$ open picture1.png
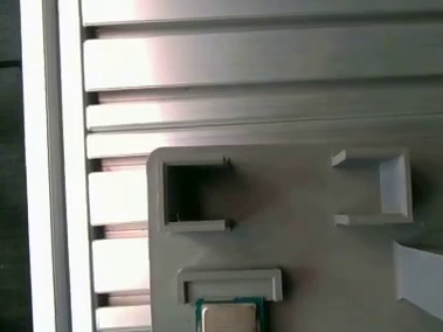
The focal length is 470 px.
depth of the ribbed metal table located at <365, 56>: 27.7 cm
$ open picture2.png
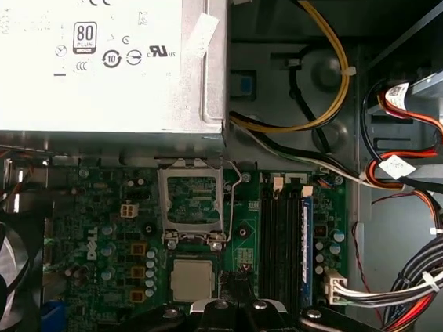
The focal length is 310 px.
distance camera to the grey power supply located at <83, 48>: 11.1 cm
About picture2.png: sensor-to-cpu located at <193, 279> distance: 24.0 cm
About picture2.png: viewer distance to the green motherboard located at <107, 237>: 24.9 cm
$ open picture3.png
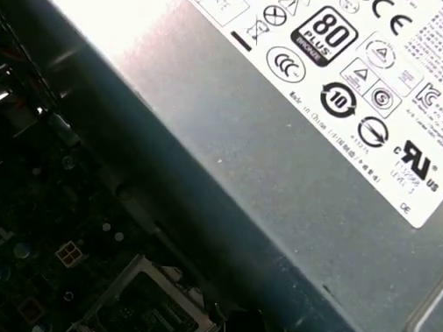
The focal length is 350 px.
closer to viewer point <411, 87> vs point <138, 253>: Point <411, 87>
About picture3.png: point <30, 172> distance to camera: 18.5 cm
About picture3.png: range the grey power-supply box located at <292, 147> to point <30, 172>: 17.1 cm
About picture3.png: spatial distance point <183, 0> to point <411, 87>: 4.5 cm
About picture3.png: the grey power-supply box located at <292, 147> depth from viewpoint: 5.8 cm
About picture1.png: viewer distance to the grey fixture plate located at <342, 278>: 26.0 cm
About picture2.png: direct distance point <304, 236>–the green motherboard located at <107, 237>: 15.4 cm
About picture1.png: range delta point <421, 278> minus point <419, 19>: -5.8 cm
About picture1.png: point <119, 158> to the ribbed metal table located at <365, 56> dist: 16.1 cm
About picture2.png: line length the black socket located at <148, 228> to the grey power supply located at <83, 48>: 16.5 cm
